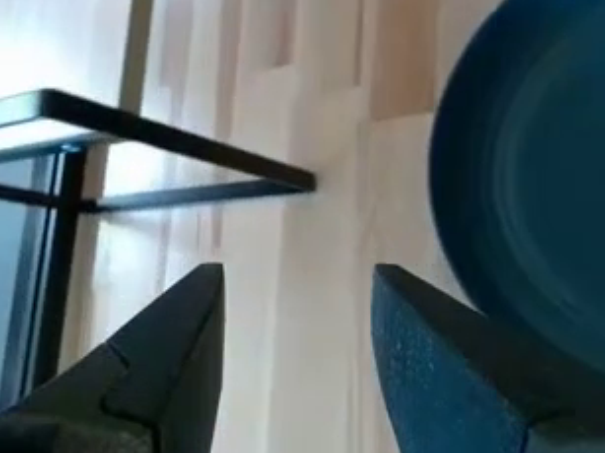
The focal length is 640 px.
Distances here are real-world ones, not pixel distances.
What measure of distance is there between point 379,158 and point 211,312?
0.882 ft

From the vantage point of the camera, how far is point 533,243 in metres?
0.285

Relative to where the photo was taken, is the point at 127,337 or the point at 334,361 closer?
the point at 127,337

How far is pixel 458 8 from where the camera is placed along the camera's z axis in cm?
33.5

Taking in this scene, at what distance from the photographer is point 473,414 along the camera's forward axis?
2.90 inches

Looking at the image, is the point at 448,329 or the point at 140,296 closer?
the point at 448,329

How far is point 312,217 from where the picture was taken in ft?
1.184

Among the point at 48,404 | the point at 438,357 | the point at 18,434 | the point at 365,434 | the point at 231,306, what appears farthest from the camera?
the point at 231,306

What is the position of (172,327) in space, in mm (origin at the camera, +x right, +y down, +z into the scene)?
(-16, 12, 79)

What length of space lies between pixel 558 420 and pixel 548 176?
0.796ft

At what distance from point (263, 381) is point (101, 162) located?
0.215m

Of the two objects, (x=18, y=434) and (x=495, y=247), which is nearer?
(x=18, y=434)

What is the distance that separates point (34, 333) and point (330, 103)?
10.55 inches

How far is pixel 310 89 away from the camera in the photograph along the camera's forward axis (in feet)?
1.238

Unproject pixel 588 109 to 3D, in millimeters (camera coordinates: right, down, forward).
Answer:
(123, -51, 283)

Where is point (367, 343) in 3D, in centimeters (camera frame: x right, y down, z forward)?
(3.2, 5.8, 33.0)

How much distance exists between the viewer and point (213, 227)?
0.399 metres

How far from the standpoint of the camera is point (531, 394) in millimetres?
67

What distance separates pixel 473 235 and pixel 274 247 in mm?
123

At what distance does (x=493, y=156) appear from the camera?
0.297 metres

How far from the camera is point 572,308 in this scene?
10.67 inches

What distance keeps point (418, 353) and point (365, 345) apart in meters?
0.247

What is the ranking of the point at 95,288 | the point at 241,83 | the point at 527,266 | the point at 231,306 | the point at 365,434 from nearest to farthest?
1. the point at 527,266
2. the point at 365,434
3. the point at 231,306
4. the point at 241,83
5. the point at 95,288
